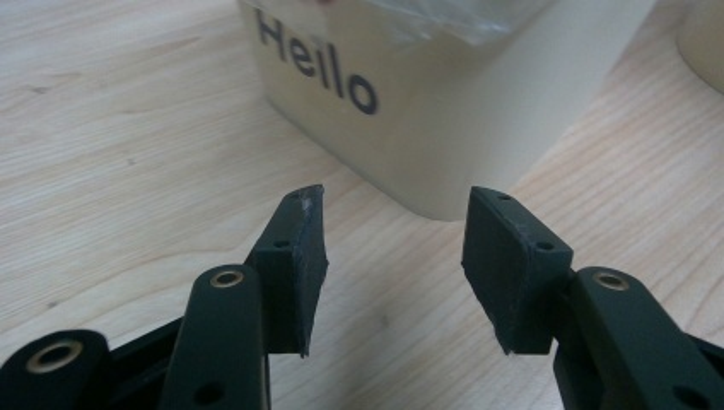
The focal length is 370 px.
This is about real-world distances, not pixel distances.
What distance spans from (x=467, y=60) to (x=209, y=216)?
12.0 centimetres

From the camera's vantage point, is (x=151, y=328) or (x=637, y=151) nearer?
(x=151, y=328)

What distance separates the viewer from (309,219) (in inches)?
3.43

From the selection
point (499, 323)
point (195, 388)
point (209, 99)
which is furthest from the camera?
point (209, 99)

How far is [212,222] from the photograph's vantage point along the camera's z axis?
0.514 feet

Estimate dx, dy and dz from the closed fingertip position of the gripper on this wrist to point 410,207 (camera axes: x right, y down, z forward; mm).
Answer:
(11, -7, 43)

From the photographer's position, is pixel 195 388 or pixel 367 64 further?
pixel 367 64

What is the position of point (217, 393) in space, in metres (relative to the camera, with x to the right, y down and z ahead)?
(-0.019, 0.025, 0.048)

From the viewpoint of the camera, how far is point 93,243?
5.95 inches

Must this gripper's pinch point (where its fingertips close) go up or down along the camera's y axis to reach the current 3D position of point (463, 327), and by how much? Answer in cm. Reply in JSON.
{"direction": "down", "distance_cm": 3.6}

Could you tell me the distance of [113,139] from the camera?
0.186 meters

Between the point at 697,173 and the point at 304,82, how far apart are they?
0.184 metres

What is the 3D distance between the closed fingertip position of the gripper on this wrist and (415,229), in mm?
43

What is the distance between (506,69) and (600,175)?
10.8 centimetres

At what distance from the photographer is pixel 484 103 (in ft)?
0.340

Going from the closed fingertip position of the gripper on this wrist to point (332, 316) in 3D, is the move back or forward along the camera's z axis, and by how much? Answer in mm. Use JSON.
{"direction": "forward", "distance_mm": 20}

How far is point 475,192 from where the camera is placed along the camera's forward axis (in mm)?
97

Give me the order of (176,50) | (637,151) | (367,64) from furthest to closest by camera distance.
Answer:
(176,50) > (637,151) > (367,64)

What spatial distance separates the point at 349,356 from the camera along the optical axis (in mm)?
125

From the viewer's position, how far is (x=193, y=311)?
6.1 cm

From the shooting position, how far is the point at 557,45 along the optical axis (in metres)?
0.094

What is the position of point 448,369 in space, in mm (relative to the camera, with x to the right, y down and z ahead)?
(29, 55, 123)

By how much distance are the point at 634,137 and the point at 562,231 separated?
3.02 inches

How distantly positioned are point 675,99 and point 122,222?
0.937 feet

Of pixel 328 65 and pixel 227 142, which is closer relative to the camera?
pixel 328 65

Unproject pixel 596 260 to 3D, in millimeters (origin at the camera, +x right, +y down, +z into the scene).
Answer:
(93, 22, 145)

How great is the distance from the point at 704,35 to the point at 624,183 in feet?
0.422
